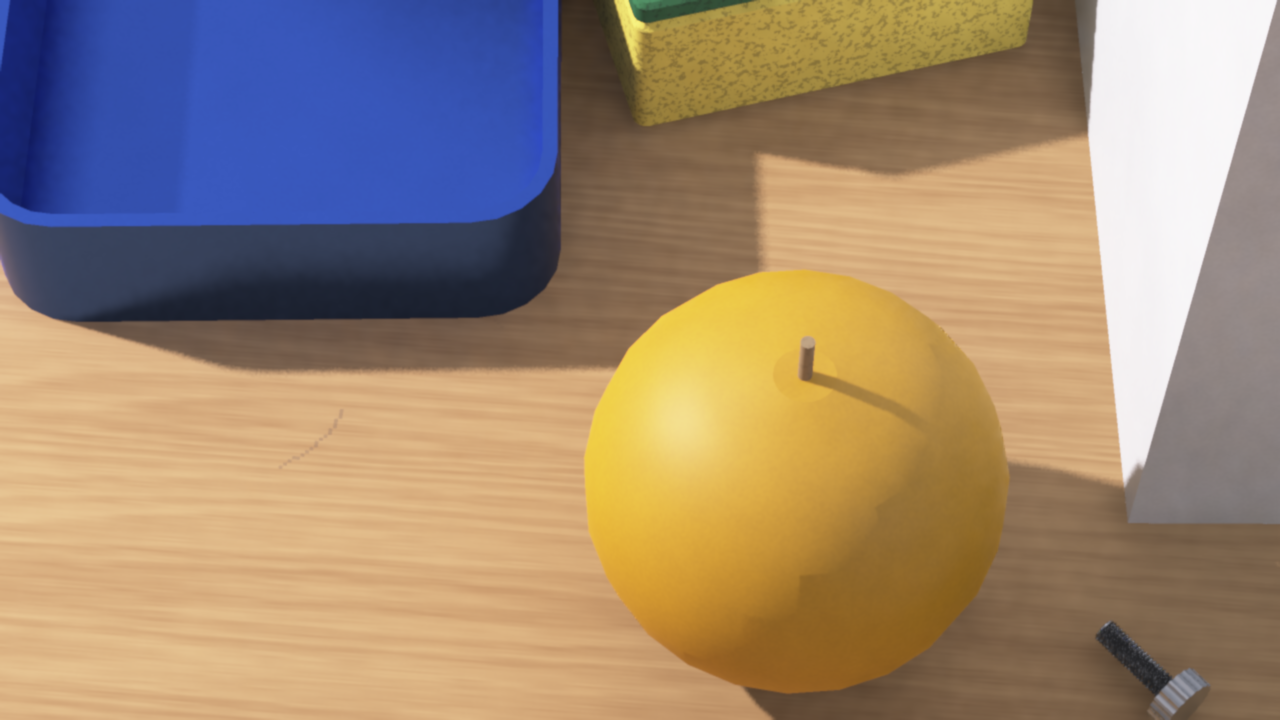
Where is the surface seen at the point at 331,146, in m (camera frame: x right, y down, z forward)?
(-0.064, -0.045, 0.608)

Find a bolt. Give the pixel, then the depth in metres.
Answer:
(1166, 689), 0.530 metres

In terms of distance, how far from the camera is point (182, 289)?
57.8cm

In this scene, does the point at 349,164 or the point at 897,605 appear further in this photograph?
the point at 349,164

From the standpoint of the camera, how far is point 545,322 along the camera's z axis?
587 mm

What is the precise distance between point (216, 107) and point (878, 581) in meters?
0.20

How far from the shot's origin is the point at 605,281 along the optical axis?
0.59m

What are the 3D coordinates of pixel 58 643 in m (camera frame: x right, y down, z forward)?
(-0.109, 0.053, 0.547)

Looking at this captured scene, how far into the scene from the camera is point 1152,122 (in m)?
0.54

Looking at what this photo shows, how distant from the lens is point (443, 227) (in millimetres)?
561

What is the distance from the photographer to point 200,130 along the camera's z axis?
61.0cm

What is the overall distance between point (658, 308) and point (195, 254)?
0.307 ft

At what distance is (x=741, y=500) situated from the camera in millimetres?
490

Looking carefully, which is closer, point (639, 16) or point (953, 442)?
point (953, 442)

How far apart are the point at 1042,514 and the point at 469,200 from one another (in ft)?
0.44

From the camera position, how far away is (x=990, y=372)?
0.58 m
